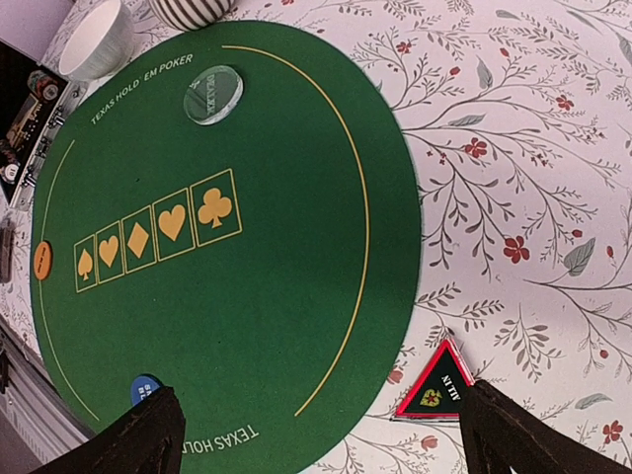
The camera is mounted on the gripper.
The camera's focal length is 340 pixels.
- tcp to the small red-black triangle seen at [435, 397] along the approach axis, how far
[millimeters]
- Moving straight along its axis, the tool tip reaches the level of the small red-black triangle seen at [435, 397] after 66 mm.
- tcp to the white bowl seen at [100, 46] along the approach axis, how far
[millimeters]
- Moving straight along its axis, the tool tip reaches the level of the white bowl seen at [100, 46] after 288 mm.
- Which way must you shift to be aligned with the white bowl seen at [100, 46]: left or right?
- In this image, the white bowl seen at [100, 46] sits on the gripper's left.
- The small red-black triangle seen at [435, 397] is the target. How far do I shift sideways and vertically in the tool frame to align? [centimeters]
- The sideways and vertical offset from the gripper's axis to the small red-black triangle seen at [435, 397] is 7.5 cm right and 8.8 cm down.
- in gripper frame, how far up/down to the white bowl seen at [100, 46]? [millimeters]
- The TCP, moving up or down in the gripper's own frame to center on the white bowl seen at [100, 46], needs to go 159 mm up.
